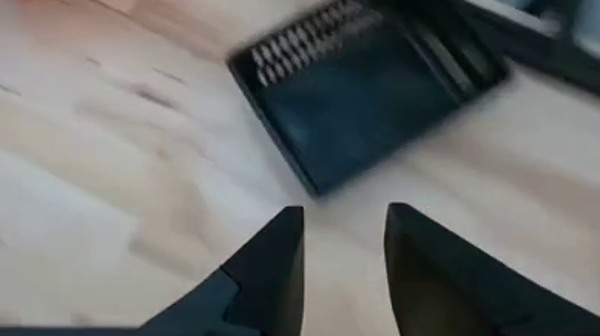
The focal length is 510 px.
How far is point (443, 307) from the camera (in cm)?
7.3
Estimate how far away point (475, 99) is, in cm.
36.2
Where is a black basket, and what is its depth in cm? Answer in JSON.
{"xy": [357, 77], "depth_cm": 38.1}
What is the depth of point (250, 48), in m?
0.362
